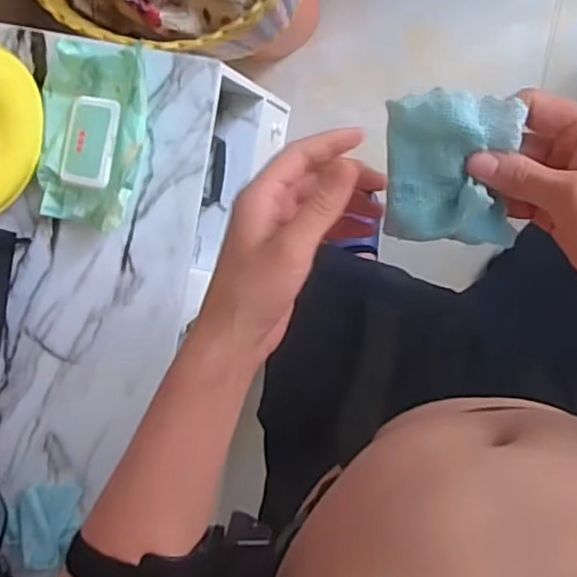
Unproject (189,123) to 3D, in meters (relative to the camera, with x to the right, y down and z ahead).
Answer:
(-0.109, -0.185, 0.710)

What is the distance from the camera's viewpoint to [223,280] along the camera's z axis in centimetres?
39.0

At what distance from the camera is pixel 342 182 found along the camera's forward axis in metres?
0.373

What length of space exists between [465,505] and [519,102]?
0.226m

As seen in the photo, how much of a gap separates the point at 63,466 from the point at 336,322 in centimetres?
39.3

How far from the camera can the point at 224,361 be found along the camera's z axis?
15.32 inches

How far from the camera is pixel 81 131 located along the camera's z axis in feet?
2.313

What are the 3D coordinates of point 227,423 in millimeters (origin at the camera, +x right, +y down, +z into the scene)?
(-38, 81, 422)

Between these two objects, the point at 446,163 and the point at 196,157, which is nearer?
the point at 446,163

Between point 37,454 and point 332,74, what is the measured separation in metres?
1.017

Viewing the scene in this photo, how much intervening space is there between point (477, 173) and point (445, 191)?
0.81 inches

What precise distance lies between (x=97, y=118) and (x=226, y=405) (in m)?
0.415

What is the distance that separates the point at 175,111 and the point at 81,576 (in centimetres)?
47.3

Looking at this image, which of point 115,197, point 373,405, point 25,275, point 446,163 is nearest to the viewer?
point 446,163

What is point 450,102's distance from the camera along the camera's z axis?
35.9 centimetres

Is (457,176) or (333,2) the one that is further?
(333,2)

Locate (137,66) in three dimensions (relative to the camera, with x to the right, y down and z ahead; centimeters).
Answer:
(-15.8, -23.5, 66.9)

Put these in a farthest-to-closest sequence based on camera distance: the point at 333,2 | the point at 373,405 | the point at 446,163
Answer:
the point at 333,2 → the point at 373,405 → the point at 446,163

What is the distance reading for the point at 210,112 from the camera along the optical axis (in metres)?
0.706

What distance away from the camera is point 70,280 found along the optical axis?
763 millimetres

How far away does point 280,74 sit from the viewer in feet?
4.665

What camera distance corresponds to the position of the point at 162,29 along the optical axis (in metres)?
0.762

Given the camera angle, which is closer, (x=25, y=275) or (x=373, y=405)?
(x=373, y=405)
